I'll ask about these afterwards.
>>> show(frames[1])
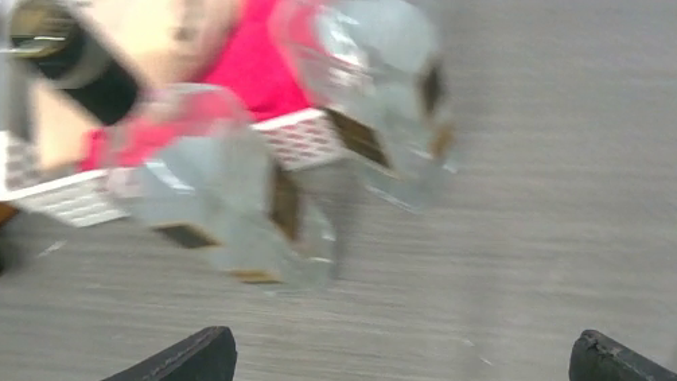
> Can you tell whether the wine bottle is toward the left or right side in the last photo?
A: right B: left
B
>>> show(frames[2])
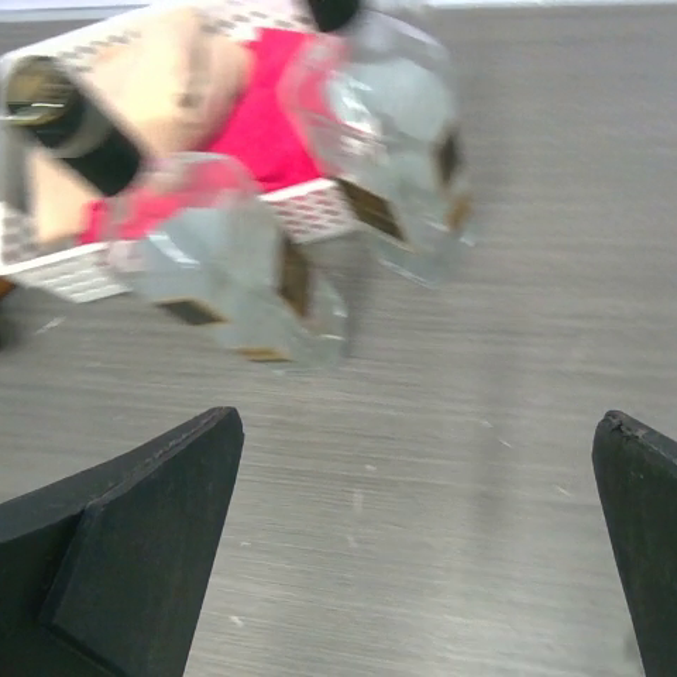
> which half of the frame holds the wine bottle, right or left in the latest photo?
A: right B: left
B
